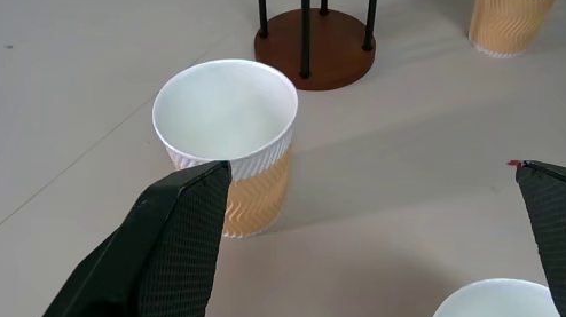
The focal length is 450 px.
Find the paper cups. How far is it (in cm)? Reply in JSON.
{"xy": [228, 144], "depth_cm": 27.7}
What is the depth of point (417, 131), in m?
0.336
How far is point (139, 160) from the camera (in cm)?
31.5
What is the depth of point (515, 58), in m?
0.392
